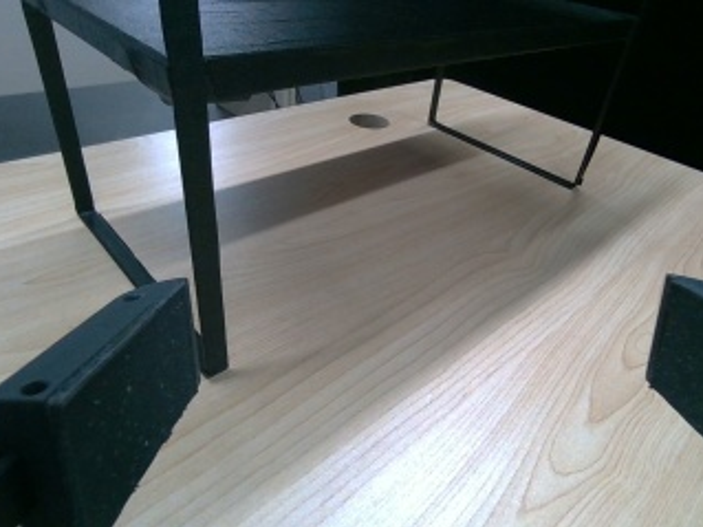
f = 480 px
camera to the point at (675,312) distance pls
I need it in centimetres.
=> 8.3 cm
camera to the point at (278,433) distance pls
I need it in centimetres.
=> 27.5 cm
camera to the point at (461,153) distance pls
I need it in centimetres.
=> 63.3 cm
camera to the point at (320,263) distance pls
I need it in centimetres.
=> 41.1 cm
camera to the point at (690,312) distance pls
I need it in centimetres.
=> 8.0 cm
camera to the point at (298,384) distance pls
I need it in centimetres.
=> 30.5 cm
